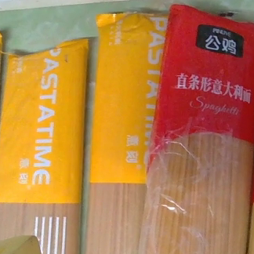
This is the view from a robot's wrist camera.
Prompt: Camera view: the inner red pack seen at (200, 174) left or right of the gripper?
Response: Right

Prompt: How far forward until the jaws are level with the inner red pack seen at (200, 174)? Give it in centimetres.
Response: 11.0 cm

